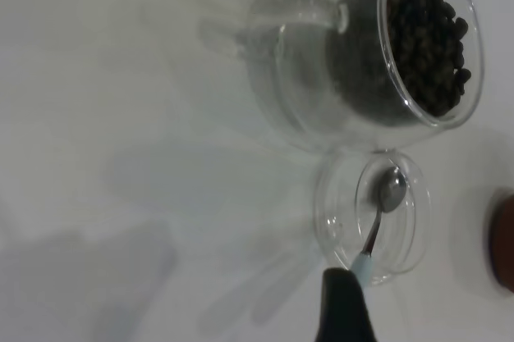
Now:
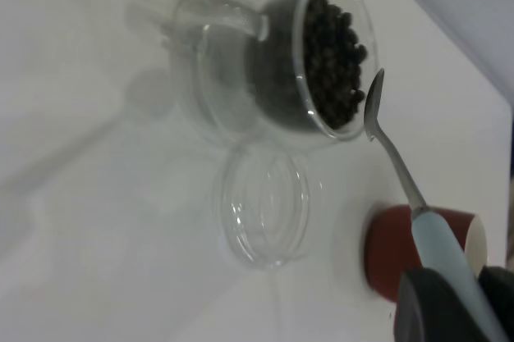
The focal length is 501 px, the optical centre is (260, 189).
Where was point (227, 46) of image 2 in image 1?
[307, 44]
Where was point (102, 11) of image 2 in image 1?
[171, 31]
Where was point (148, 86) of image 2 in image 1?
[225, 101]
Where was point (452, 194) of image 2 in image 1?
out of view
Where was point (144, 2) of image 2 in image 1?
[214, 14]
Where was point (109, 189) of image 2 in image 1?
[195, 213]
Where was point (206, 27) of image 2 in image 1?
[282, 29]
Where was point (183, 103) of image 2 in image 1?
[264, 113]
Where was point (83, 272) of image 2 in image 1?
[177, 302]
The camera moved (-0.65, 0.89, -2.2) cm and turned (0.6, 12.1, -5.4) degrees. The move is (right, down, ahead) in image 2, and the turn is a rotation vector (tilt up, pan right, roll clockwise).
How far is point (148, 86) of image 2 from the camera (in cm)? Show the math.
In image 1: (225, 101)
Lens distortion: small
Without the rotation = (225, 101) rotated by (-0.6, -12.1, 5.4) degrees = (124, 95)
Shift in x = 124 - 148 = -24 px
Pixels from centre = 124 - 260 = -136 px
Depth = (focal length * move right - pixels from centre * move ahead) / shift = (501 * (-0.65) - (-136) * (-2.2)) / (-24) = (-325.65 - 299.2) / (-24) = -624.85 / (-24) = 26.0 cm
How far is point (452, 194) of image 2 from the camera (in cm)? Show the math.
In image 1: out of view, so can't triangulate
Depth by eye: about 67.4 cm
